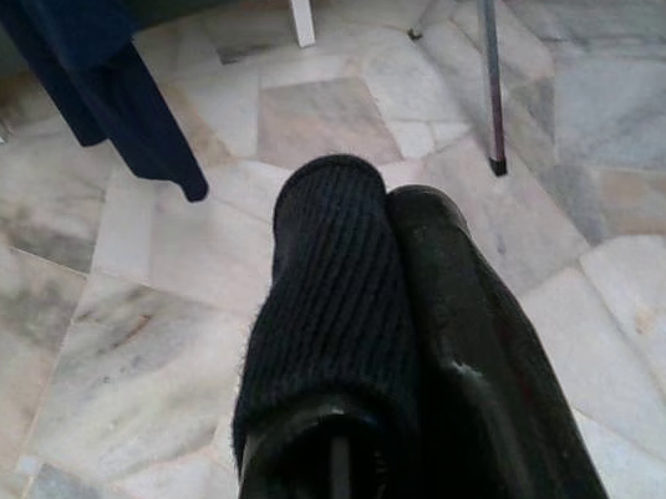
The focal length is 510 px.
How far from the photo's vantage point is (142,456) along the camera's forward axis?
77.7 cm

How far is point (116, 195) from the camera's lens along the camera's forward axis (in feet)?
3.265

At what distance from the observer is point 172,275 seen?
2.978 feet

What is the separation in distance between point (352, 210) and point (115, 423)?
2.822 feet

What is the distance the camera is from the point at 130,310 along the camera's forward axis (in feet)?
2.899

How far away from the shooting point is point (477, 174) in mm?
952

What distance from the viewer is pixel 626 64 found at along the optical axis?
1041 millimetres

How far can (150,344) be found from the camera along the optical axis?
0.854 metres

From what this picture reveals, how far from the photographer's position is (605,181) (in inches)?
36.51

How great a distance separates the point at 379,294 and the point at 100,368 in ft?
2.947

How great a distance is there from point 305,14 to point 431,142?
15.71 inches

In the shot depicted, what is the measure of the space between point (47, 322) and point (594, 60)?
1200 mm

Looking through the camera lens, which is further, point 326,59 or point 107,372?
point 326,59

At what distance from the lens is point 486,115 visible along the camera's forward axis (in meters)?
1.013

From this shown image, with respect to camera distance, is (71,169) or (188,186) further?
(71,169)

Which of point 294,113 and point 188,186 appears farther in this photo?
point 294,113

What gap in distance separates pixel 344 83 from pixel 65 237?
655 mm

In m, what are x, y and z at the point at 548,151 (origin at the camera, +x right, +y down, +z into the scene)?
(0.414, -0.190, 0.964)

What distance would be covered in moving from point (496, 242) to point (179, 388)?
59.4cm

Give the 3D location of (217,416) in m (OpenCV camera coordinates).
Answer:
(-0.183, 0.263, 0.795)

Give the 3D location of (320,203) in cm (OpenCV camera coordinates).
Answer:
(-0.2, -0.7, 7.3)
